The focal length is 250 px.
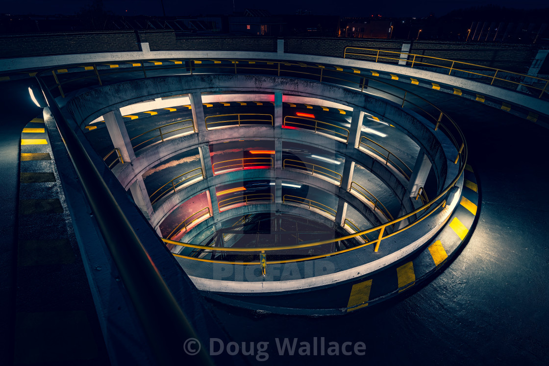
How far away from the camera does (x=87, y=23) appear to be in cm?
3189

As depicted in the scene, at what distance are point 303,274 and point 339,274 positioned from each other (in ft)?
2.24

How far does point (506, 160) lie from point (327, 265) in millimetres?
7383

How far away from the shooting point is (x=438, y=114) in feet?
37.8

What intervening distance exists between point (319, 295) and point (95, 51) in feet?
70.2

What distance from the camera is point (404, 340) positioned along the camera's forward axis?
3.89 m

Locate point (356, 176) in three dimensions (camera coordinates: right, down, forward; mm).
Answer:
(5577, -433, 17312)

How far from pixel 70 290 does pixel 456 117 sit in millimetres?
13891

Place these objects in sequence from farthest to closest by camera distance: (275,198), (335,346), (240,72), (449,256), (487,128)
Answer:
1. (275,198)
2. (240,72)
3. (487,128)
4. (449,256)
5. (335,346)

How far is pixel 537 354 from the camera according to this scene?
3.65 metres

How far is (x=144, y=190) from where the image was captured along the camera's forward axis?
13766 millimetres

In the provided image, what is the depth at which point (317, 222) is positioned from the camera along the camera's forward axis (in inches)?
749

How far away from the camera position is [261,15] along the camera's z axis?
44.2 metres

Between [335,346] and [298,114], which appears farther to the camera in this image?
[298,114]

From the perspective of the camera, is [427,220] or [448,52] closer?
[427,220]

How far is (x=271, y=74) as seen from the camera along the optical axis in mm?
14953

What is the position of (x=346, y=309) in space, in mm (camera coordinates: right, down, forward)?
(1236, 2185, 4387)

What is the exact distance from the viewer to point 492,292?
4477 millimetres

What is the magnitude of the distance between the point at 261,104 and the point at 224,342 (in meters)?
22.1

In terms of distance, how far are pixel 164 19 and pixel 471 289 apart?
47.9 meters

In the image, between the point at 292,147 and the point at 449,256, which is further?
the point at 292,147

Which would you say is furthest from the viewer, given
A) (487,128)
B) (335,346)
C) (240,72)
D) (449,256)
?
(240,72)

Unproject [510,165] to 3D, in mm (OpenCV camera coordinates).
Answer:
(7253, -527, 7832)
